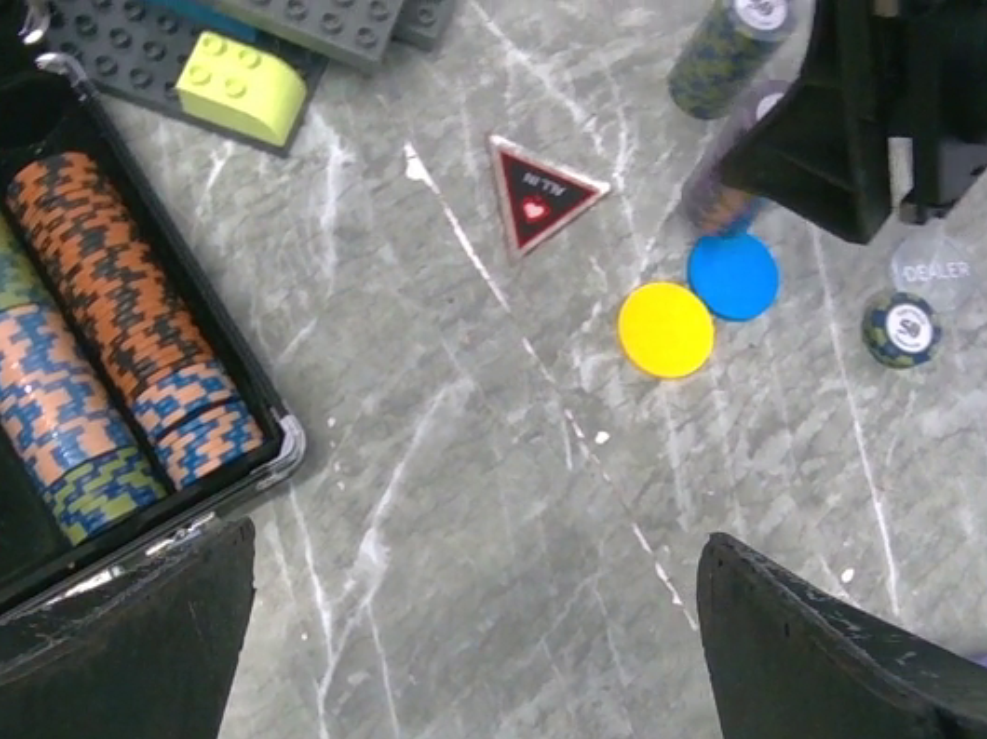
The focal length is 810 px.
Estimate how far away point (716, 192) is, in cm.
37.5
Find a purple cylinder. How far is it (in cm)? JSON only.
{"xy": [725, 216], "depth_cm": 39.3}
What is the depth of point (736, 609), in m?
0.12
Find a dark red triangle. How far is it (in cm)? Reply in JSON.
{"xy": [544, 194], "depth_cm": 40.9}
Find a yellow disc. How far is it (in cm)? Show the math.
Position in the image: (663, 319)
Endpoints: (619, 330), (714, 330)
Size in the image = 714 - 619 = 95 px
Physical size ≈ 5.0 cm
Depth = focal length * physical size / size in the image = 810 * 5.0 / 95 = 42.6 cm
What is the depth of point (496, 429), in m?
0.38
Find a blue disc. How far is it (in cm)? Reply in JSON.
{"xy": [736, 276], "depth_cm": 41.7}
